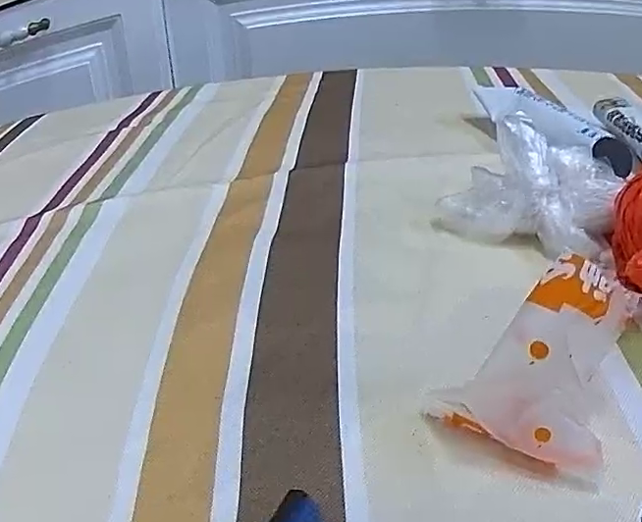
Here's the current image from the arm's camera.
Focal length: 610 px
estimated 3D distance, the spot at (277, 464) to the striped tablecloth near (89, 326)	0.114 m
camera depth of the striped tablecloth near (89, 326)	0.236 m
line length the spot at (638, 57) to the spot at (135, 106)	0.663 m
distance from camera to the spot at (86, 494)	0.164 m
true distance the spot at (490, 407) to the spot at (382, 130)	0.255 m
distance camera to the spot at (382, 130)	0.373 m
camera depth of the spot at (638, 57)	0.746 m
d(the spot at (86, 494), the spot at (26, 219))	0.226 m
